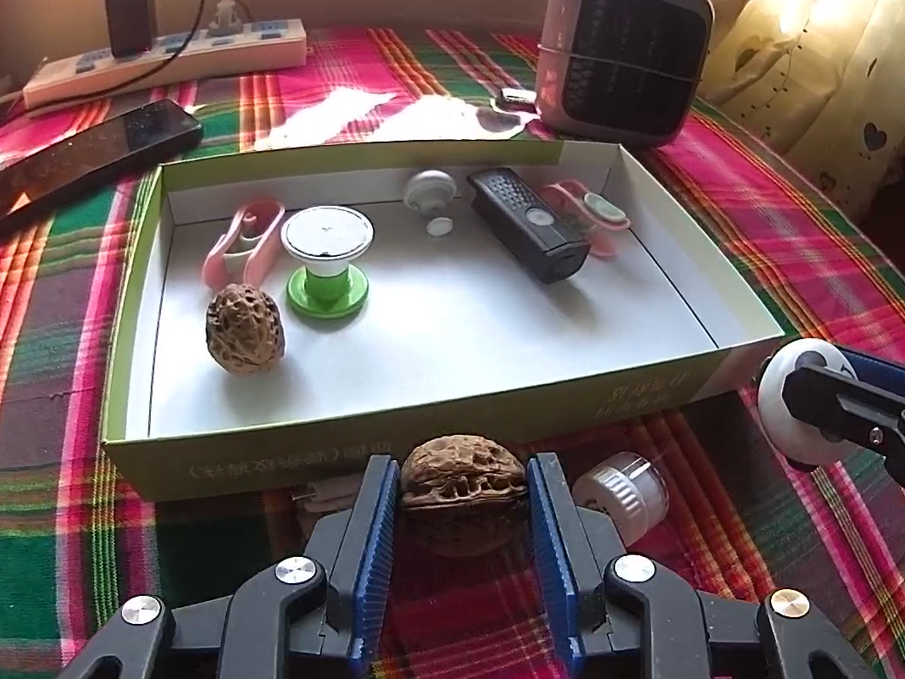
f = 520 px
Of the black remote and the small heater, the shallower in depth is the black remote.
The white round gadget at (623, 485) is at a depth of 14 cm.
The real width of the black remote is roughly 3 cm.
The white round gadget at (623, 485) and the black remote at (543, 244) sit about 11 cm from each other.
